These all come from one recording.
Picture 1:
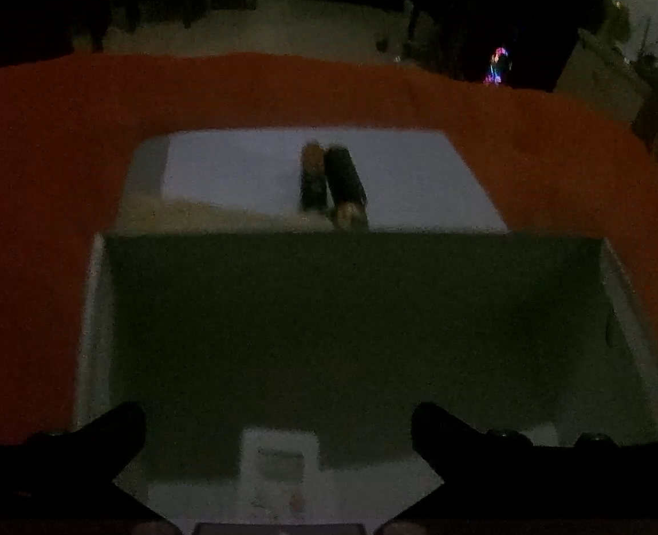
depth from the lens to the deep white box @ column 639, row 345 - 25.1 cm.
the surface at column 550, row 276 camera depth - 31.8 cm.
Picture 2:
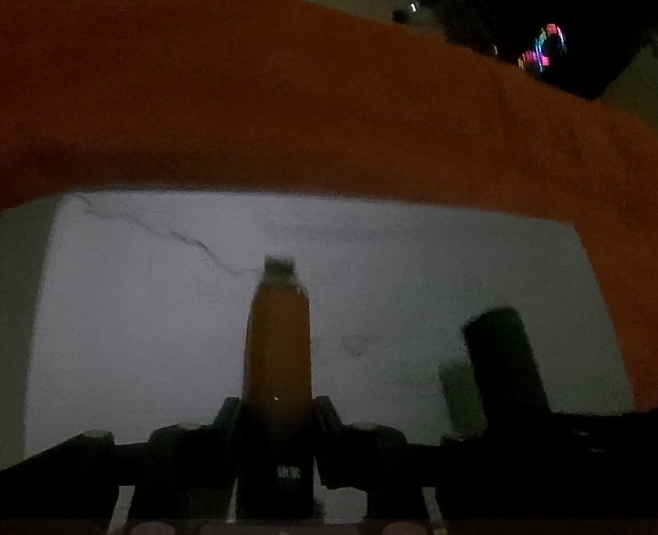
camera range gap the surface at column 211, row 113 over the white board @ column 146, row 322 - 8.9 cm.
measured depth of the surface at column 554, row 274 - 27.6 cm.
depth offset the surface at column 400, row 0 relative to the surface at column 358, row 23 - 122.6 cm.
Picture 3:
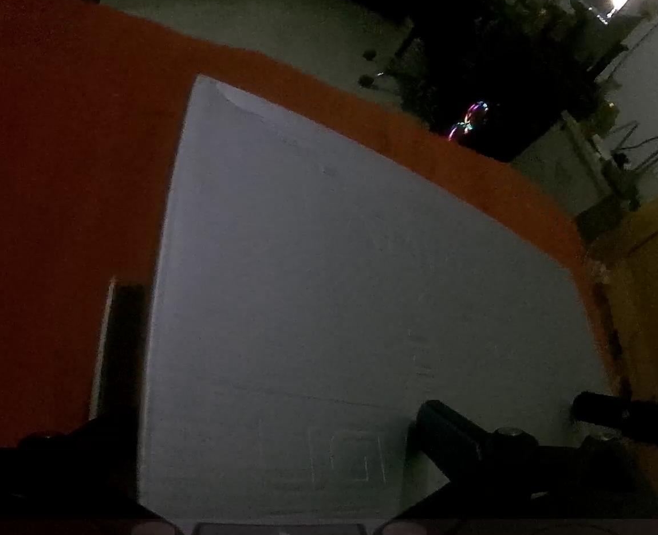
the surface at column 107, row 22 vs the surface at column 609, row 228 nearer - The surface at column 107, row 22.
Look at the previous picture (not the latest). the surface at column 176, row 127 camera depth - 25.3 cm.
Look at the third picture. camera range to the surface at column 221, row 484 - 9.1 cm.
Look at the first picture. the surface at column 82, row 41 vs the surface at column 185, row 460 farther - The surface at column 82, row 41.
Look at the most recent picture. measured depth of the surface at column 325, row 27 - 218.3 cm.
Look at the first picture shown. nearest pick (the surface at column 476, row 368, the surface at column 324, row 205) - The surface at column 476, row 368.
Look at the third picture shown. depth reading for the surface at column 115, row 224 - 39.0 cm.
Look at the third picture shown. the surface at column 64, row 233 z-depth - 35.5 cm.
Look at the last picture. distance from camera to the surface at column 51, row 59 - 46.0 cm.
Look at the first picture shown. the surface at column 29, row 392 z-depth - 25.8 cm.
